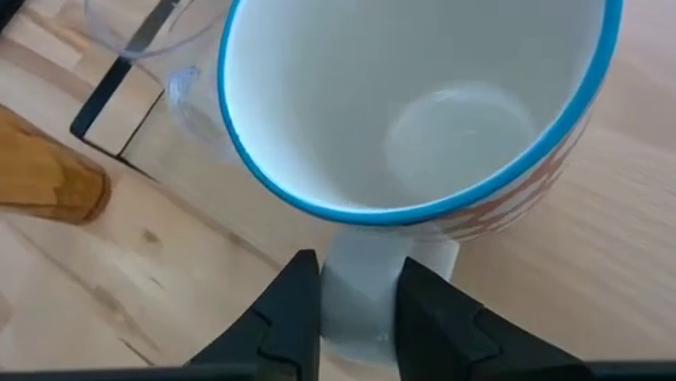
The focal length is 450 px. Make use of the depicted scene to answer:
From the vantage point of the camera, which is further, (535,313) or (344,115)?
(535,313)

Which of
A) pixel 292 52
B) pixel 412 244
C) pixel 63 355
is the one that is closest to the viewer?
pixel 412 244

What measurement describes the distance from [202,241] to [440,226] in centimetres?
32.1

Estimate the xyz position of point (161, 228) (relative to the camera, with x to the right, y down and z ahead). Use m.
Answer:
(-0.159, 0.034, 0.394)

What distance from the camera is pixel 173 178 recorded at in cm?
22.8

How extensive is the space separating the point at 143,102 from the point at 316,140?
155 mm

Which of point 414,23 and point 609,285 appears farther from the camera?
point 609,285

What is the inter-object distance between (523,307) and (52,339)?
0.40m

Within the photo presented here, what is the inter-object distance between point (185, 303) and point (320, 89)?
0.964 feet

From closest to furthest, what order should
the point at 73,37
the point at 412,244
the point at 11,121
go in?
the point at 412,244 → the point at 11,121 → the point at 73,37

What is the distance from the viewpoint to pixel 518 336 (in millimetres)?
68

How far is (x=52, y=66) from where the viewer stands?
498 mm

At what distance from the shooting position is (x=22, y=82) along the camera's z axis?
50.3cm

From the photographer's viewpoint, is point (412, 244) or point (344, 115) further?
point (344, 115)

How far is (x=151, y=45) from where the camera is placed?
0.22 m

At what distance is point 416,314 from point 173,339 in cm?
33.0

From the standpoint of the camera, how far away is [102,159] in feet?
1.43

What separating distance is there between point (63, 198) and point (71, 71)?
0.627ft

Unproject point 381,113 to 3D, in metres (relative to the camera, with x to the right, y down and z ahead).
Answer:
(0.013, -0.024, 0.140)

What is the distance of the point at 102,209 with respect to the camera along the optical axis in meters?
0.41

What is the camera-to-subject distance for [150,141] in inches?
9.39

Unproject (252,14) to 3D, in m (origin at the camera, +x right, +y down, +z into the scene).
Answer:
(-0.022, -0.045, 0.113)

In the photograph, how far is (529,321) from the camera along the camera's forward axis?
170 millimetres
